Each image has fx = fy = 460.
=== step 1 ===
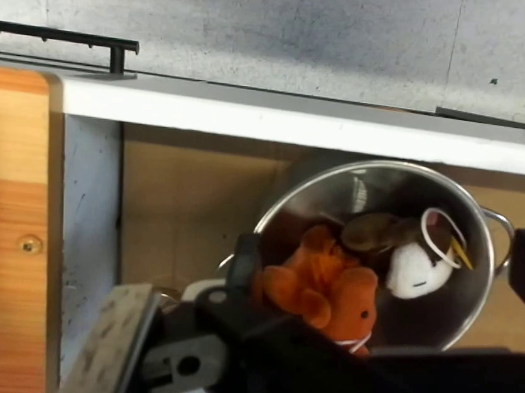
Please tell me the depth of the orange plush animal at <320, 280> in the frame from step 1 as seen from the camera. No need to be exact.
24cm
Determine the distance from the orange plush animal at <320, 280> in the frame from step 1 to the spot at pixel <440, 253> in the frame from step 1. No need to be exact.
6cm
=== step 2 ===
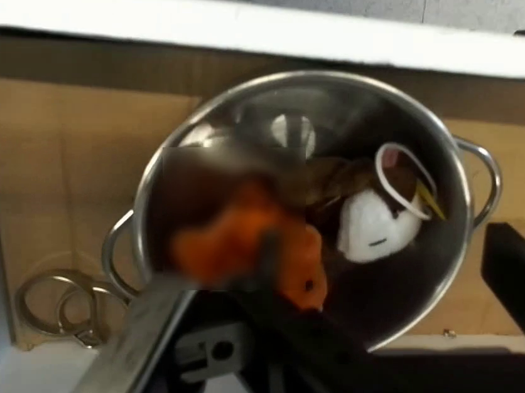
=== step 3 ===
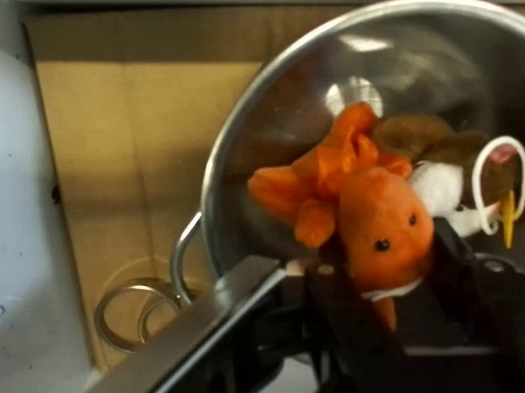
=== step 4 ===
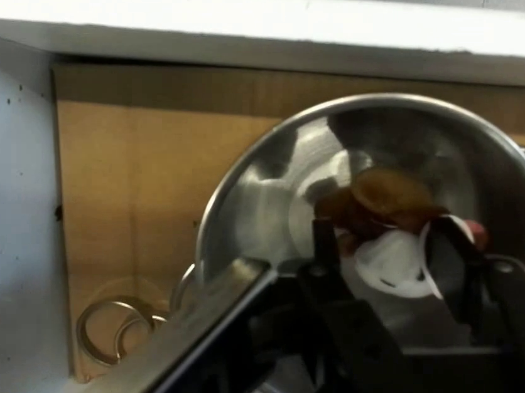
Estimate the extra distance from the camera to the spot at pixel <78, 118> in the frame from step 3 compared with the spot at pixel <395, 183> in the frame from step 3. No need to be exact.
4cm
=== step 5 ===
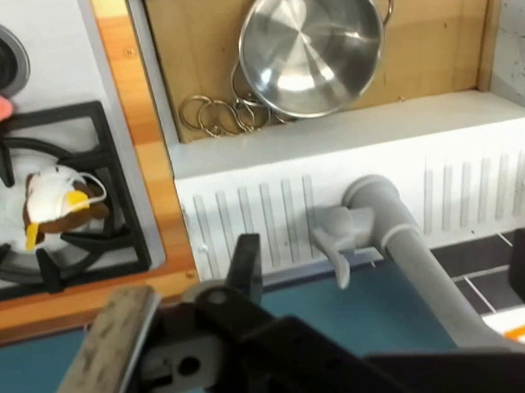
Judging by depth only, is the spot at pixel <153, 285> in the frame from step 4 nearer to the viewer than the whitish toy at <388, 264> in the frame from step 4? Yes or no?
No
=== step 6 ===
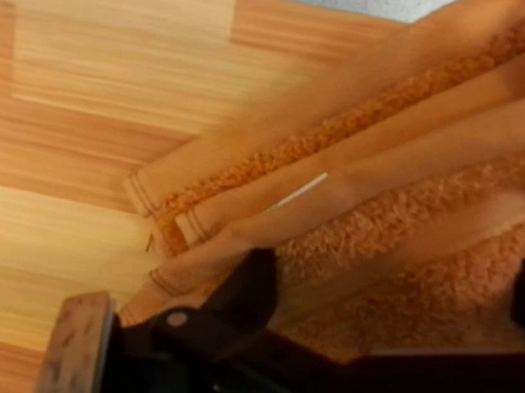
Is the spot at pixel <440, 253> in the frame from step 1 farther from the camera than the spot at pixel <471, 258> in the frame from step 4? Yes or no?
Yes
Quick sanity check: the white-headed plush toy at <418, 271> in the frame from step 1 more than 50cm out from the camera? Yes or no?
No
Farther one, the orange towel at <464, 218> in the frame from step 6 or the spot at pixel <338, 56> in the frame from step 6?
The spot at pixel <338, 56> in the frame from step 6
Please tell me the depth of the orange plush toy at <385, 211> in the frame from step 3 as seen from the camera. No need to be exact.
13cm
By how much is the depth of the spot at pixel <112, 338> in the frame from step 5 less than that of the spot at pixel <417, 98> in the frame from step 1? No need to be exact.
62cm
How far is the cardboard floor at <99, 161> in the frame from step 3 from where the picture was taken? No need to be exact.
18cm
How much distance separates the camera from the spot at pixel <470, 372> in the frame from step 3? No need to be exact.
8cm
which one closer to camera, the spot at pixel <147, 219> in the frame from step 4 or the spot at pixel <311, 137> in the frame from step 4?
The spot at pixel <311, 137> in the frame from step 4
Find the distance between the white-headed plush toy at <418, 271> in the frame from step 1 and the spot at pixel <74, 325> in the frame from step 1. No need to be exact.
16cm
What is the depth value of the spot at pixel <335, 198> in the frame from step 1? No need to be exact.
25cm
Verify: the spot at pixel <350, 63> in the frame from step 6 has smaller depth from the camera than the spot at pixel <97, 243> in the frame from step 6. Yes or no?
Yes
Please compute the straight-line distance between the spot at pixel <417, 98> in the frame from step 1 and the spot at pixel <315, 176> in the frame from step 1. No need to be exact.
57cm
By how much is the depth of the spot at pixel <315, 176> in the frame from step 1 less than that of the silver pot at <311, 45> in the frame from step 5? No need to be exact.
18cm
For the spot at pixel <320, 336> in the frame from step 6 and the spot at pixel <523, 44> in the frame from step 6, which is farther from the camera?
The spot at pixel <320, 336> in the frame from step 6
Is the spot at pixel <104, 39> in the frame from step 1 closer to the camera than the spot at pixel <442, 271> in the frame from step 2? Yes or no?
No
